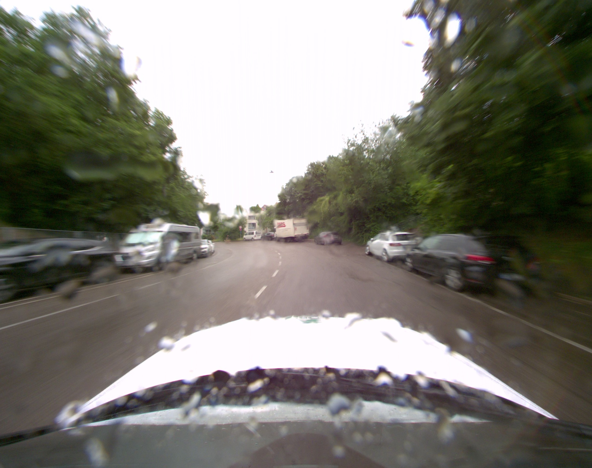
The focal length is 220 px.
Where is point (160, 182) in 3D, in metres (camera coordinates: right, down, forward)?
(-10.05, -3.59, 15.99)

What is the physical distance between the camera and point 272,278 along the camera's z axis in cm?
749

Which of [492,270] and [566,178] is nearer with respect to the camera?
[492,270]

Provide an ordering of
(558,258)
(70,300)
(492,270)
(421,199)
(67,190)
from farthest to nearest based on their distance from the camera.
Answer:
(421,199), (67,190), (558,258), (70,300), (492,270)

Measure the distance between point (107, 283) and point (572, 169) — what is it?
2131 cm

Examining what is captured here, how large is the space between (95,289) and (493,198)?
20621mm

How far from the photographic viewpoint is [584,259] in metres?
6.47

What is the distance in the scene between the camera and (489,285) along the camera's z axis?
5521 millimetres

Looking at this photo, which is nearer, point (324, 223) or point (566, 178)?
point (566, 178)

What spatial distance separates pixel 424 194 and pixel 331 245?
10.2m

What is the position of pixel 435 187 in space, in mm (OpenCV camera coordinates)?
(7490, -2490, 12283)

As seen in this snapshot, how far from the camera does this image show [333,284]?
6.48 metres

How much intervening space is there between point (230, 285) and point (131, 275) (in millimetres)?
6219

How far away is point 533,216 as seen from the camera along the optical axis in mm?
11682

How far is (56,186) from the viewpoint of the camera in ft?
35.4

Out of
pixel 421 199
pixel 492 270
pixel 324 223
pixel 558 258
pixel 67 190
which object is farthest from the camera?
pixel 324 223

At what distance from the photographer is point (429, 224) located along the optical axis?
13.8 metres

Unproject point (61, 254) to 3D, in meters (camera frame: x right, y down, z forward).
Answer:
(-7.11, 0.65, 6.61)

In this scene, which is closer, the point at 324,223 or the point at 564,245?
the point at 564,245

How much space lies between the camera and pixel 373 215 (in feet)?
69.6

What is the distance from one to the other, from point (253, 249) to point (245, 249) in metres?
1.18

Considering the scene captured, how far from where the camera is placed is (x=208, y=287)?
6484 millimetres

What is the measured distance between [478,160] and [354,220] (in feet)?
62.9
